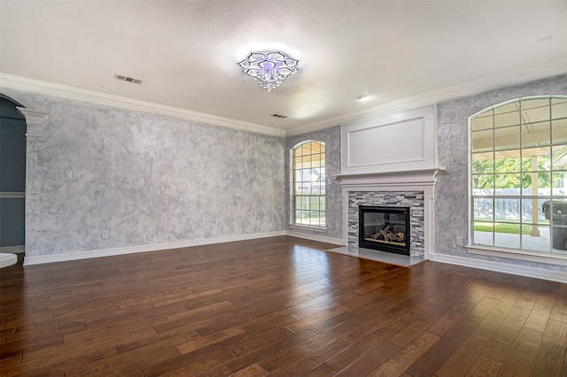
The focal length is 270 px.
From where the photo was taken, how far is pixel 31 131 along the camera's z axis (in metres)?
4.39

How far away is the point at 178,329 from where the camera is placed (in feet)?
7.59

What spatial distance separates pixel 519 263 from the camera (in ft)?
12.9

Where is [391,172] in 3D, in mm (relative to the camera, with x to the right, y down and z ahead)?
(2041, -311, 5203)

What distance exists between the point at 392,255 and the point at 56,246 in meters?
5.84

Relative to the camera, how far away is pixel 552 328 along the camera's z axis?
7.72ft

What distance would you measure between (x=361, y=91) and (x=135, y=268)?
465 centimetres

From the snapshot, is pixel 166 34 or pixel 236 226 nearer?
pixel 166 34

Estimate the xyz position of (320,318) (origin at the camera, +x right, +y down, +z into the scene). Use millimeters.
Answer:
(336, 1185, 2504)

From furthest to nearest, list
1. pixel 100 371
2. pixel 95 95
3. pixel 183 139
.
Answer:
pixel 183 139 > pixel 95 95 > pixel 100 371

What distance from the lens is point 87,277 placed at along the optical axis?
12.2 feet

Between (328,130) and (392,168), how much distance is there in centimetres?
192

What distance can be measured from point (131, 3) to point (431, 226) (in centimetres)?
515

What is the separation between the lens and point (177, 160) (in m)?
5.83

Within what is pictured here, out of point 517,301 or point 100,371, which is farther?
point 517,301

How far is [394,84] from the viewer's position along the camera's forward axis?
4375 mm

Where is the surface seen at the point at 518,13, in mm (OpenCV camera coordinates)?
(2276, -1693, 2654)

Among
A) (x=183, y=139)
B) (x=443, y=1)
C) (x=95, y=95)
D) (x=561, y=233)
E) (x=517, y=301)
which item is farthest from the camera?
(x=183, y=139)

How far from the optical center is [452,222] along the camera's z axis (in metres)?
4.55

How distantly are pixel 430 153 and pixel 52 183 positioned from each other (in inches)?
253

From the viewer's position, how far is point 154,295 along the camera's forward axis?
10.2ft

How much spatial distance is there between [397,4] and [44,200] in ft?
18.5

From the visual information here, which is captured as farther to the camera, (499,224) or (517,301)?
(499,224)
